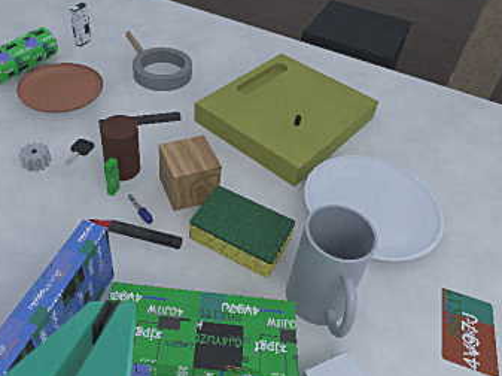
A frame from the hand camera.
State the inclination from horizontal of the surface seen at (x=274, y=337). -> Roughly 0 degrees.
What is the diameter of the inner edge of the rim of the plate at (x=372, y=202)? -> Roughly 16.7 cm.
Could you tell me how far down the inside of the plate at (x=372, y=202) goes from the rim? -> Roughly 1.2 cm.
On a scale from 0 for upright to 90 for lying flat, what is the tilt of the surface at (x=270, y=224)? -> Roughly 90 degrees.
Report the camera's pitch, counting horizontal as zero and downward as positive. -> Roughly 46 degrees.
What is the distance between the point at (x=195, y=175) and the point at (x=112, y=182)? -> Roughly 10.9 cm.
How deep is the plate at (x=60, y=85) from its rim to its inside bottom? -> Roughly 1.1 cm.
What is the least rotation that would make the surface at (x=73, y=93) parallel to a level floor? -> Roughly 0 degrees.
